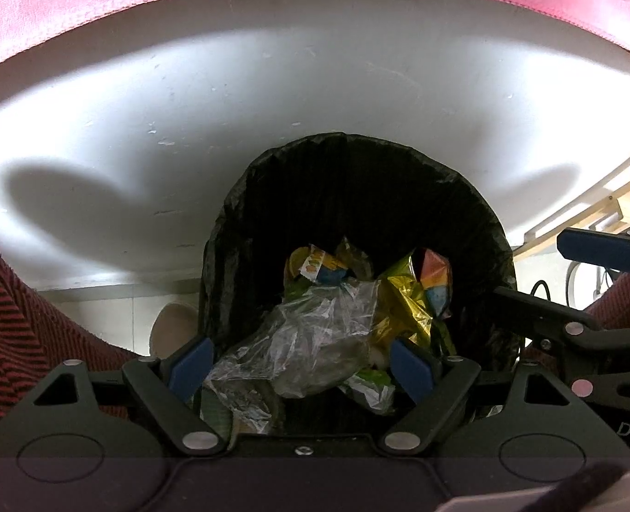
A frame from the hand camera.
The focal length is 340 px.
[request] Tell me the distance between the camera and the surface at 86,296.
[reply] 568 millimetres
[request] Say the depth of the bin at 356,207.
[reply] 365 millimetres
[request] Please report the distance between the lens and the surface at 482,46.
[reply] 205 millimetres
[request] distance from camera to the surface at 513,213?
[reply] 505 millimetres
